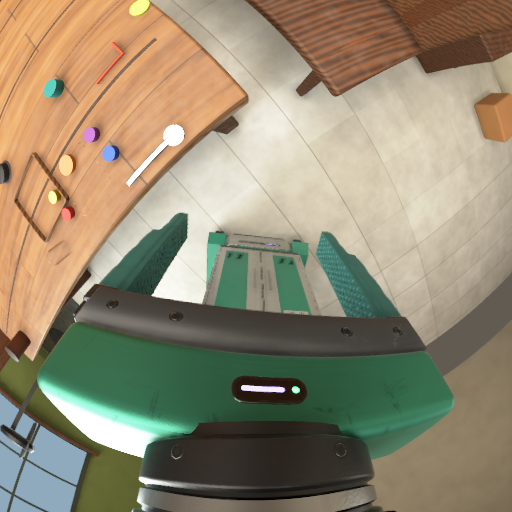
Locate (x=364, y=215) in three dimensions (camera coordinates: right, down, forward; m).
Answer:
(0.649, -0.242, 1.274)

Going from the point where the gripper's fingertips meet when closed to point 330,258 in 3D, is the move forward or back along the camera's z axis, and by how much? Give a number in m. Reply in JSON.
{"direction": "back", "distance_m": 0.030}

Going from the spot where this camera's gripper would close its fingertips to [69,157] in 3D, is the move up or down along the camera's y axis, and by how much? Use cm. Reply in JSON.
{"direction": "up", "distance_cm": 19.5}

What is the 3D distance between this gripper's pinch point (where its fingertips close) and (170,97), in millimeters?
335

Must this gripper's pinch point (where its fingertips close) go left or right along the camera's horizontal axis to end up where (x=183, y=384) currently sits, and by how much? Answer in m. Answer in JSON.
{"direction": "left", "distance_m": 0.016}

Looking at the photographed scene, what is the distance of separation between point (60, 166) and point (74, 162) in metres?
0.043

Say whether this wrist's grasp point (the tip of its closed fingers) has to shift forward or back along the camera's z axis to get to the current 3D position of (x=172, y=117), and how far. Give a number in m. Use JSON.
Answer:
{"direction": "forward", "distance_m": 0.147}

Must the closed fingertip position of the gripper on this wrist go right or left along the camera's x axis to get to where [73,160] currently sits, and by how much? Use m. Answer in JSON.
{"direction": "left", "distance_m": 0.397}

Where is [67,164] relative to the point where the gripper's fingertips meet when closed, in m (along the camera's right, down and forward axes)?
(-0.414, -0.182, 0.158)

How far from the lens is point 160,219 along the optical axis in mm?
1278

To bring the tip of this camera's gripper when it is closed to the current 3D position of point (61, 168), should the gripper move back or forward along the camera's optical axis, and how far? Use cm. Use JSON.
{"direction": "forward", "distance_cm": 16.1}

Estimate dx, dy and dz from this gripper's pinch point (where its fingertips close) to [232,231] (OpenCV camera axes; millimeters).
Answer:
(-133, -120, 1114)

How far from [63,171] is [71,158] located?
4.0cm

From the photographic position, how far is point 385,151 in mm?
1088

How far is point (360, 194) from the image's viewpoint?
1214 millimetres

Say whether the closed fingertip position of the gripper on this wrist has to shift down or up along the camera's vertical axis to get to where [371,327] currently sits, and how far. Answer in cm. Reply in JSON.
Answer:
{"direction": "down", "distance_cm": 4.7}

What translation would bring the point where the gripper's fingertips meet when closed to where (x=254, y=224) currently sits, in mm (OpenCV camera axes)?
(-7, -158, 1095)

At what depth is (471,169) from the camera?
107.9 centimetres

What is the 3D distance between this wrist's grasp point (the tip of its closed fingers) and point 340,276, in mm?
87

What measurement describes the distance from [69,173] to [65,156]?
1.62 inches
